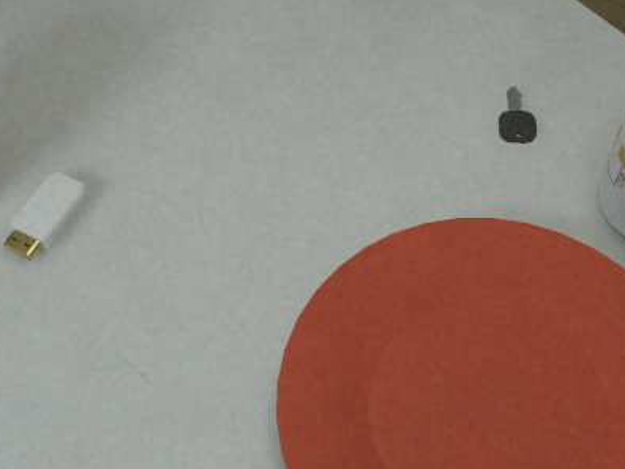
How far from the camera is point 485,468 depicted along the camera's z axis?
445 millimetres

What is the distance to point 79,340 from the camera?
1.604 feet

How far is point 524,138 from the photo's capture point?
21.53 inches

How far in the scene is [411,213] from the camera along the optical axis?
0.525 metres

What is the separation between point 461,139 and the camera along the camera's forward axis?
1.808 feet

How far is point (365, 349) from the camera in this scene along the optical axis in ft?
1.557

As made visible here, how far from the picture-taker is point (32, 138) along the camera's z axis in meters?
0.558

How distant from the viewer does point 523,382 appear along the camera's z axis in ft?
1.531

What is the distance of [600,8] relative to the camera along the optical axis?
1.477 m
